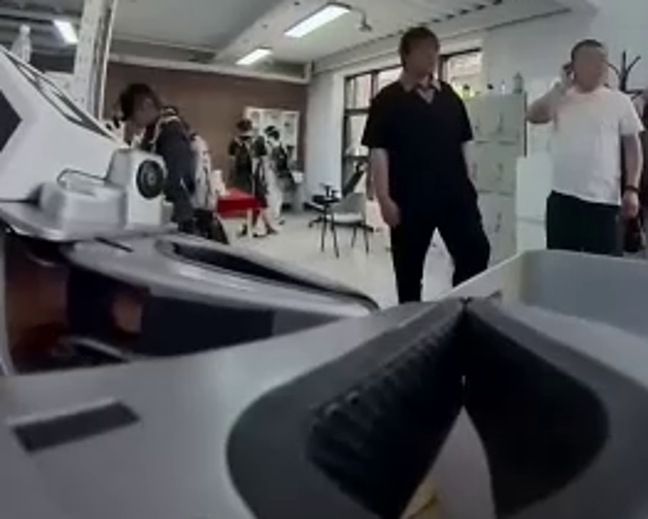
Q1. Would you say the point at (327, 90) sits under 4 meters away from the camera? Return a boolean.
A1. false

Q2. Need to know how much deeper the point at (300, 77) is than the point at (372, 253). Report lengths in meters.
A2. About 1.24 meters.

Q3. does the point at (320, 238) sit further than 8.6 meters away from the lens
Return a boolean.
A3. false

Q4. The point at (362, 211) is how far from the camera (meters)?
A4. It's 4.68 meters away.

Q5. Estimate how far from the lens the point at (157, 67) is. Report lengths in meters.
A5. Close to 5.49 meters.

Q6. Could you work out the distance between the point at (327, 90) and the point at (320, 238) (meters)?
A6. That's roughly 2.29 meters.

